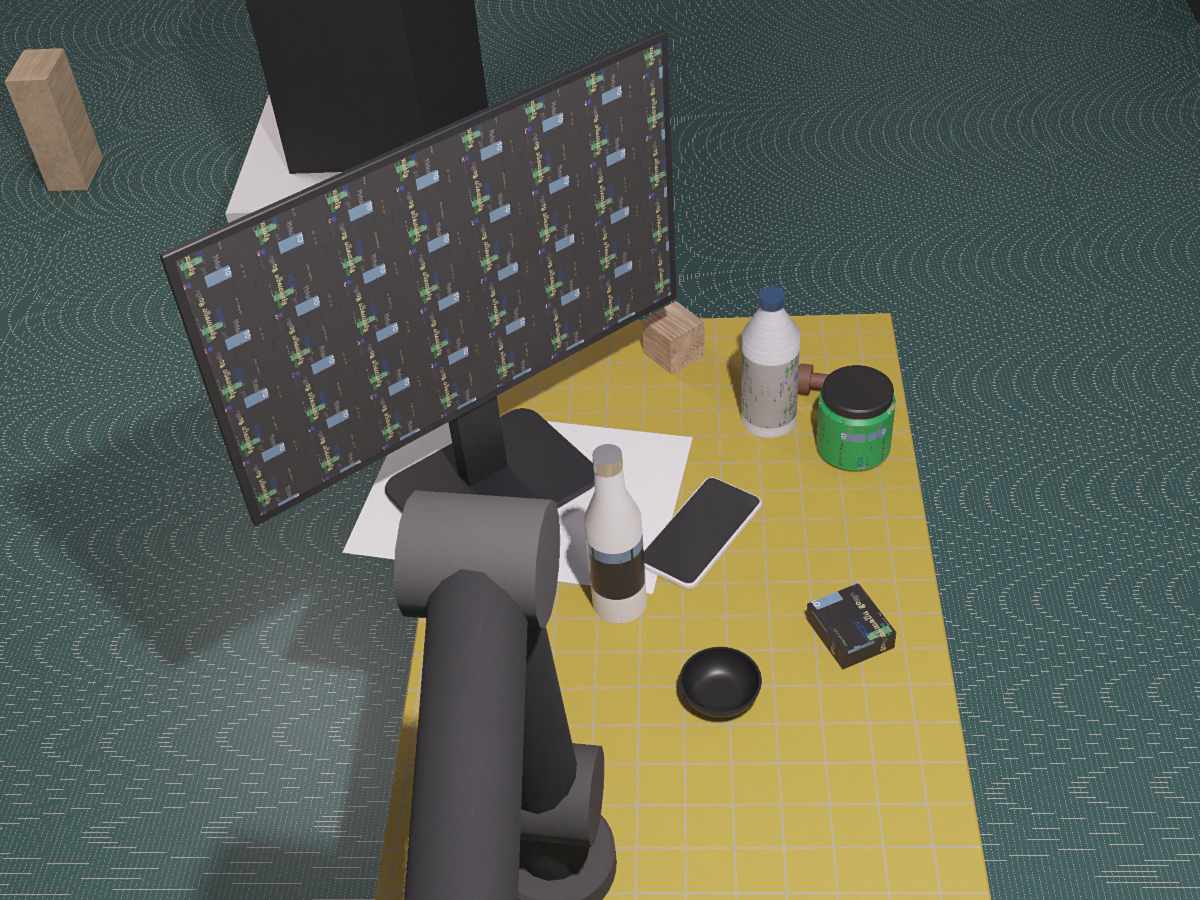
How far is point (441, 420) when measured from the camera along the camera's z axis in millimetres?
1616

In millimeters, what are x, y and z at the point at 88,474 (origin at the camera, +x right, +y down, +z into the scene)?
(-965, 46, 2728)

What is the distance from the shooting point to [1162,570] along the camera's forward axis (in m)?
2.400

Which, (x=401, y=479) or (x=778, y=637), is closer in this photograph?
(x=778, y=637)

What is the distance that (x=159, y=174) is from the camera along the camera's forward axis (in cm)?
344.2

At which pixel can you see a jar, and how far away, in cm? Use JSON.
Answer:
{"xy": [855, 417], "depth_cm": 165.4}

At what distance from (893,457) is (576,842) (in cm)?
68.8

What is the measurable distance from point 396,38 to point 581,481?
1075 mm

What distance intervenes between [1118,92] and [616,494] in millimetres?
2480

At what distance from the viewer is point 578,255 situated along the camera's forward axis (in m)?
1.606

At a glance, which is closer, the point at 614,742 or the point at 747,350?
the point at 614,742

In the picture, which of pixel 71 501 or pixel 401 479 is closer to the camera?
pixel 401 479

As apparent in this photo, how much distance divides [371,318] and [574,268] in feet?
0.850

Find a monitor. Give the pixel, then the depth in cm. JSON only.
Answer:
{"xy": [438, 291], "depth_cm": 150.6}

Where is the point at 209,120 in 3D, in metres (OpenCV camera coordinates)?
(-0.972, -0.821, 3.601)

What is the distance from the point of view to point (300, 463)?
1518 mm

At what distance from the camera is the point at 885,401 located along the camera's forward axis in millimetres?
1655

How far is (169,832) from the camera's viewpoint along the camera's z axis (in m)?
2.168

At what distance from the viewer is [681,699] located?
1501mm
